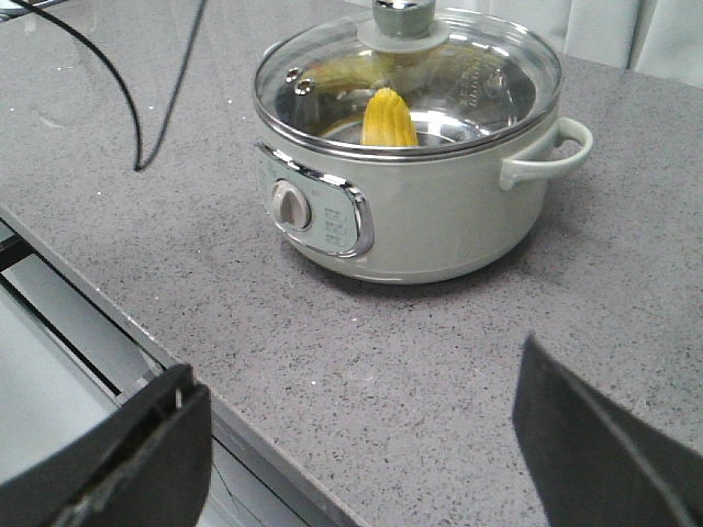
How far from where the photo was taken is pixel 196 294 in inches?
18.00

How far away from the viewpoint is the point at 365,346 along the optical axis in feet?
1.332

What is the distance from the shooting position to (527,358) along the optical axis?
0.364 ft

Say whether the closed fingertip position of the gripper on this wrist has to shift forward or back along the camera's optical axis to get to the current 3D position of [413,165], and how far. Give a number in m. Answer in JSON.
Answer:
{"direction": "forward", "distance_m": 0.228}

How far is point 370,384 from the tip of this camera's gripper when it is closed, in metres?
0.273

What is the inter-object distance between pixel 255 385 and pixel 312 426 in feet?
0.177

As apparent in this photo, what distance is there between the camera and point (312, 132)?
1.634ft

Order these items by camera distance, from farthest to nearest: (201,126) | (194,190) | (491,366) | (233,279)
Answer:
(201,126)
(194,190)
(233,279)
(491,366)

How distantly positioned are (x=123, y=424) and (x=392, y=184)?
0.932 ft

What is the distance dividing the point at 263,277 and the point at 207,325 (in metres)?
0.064

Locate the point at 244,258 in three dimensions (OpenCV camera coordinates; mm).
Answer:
(-93, 7, 486)

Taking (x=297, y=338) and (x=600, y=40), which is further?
(x=600, y=40)

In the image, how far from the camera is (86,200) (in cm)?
56.7

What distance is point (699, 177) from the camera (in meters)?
0.527

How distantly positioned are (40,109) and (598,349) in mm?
723

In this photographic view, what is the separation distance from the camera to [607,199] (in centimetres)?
51.1

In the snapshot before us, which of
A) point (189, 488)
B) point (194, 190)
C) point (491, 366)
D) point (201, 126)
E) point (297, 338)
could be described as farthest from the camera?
point (201, 126)

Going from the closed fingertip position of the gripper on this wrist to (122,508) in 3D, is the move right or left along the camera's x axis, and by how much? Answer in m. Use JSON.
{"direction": "left", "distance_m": 0.036}

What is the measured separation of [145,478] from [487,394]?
0.316m

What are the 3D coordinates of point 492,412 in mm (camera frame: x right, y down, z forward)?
(96, 107, 360)

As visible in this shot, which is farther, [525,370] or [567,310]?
[567,310]

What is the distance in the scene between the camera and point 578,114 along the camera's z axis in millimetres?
622

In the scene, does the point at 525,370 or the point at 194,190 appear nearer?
the point at 525,370

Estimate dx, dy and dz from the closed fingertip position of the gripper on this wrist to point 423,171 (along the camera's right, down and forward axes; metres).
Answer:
(0.046, -0.083, 0.232)

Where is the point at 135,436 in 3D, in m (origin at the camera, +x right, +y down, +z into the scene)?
(-0.033, 0.029, 0.085)

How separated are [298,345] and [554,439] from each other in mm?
326

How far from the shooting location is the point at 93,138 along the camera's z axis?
25.92 inches
